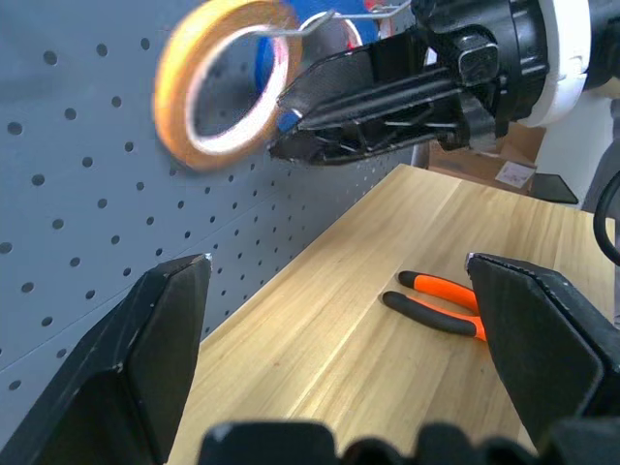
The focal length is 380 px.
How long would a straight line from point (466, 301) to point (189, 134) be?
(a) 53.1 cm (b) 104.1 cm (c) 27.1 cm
(c)
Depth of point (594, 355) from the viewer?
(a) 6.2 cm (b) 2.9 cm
(a)
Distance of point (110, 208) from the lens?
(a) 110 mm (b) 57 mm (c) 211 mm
(c)
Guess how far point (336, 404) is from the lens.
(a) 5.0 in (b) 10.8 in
(b)
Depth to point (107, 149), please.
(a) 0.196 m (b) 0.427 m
(a)
